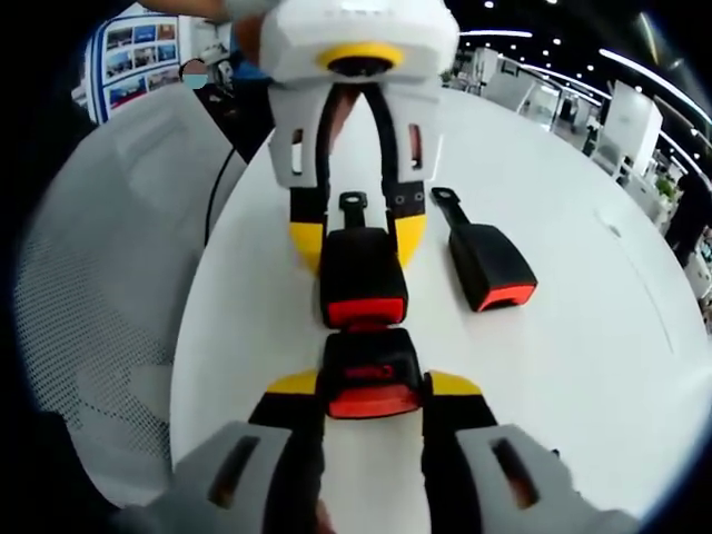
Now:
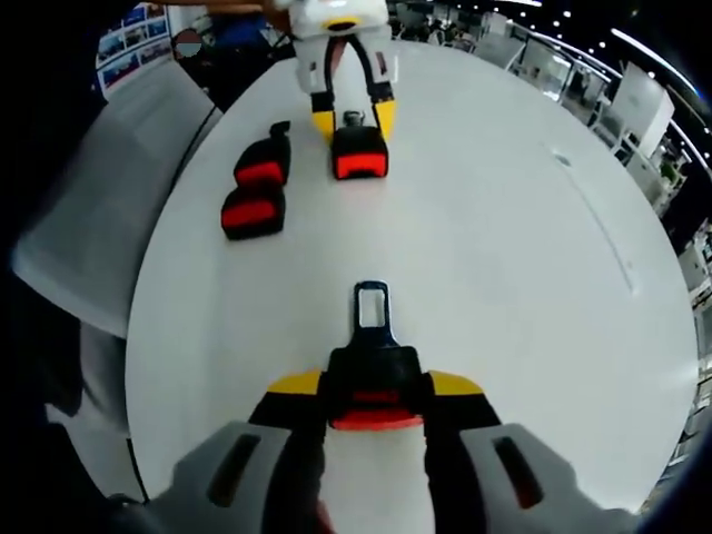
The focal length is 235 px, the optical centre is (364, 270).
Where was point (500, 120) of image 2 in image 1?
[559, 190]
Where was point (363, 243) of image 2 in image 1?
[520, 402]
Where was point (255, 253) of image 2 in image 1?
[391, 439]
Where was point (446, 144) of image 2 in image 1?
[543, 238]
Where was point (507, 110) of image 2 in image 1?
[555, 173]
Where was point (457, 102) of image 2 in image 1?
[520, 170]
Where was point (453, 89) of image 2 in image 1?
[504, 149]
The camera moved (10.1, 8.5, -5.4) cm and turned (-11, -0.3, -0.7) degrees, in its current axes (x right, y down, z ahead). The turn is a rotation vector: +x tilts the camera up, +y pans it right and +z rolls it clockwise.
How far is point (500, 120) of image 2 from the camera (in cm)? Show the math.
Match in image 1: (559, 190)
Lens distortion: too large to triangulate
Estimated depth ≈ 31.2 cm
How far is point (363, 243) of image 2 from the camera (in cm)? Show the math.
Match in image 1: (520, 402)
Lens distortion: too large to triangulate
Estimated depth ≈ 17.7 cm
